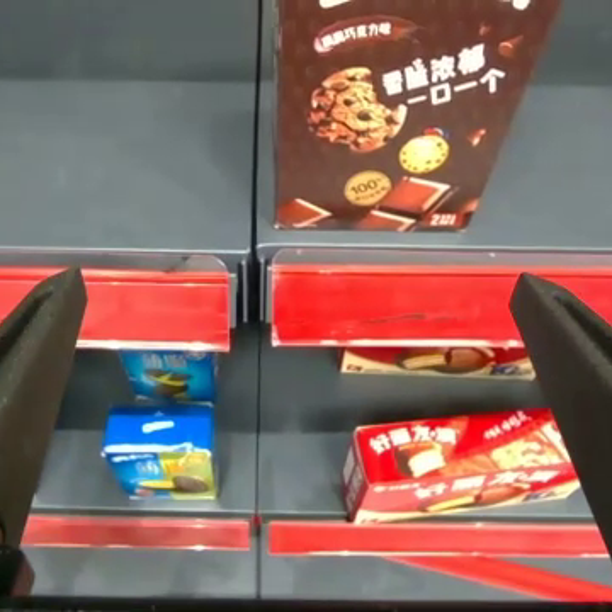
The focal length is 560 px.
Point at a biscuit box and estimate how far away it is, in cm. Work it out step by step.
Location: (403, 70)
Endpoints: (277, 115), (512, 115)
Size in the image = 512 - 277 = 235 px
Actual size ≈ 8.8 cm
Distance = focal length × actual size / size in the image = 560 × 8.8 / 235 = 21.0 cm
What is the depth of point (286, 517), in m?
0.567
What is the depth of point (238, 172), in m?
0.289
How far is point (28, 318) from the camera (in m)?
0.104
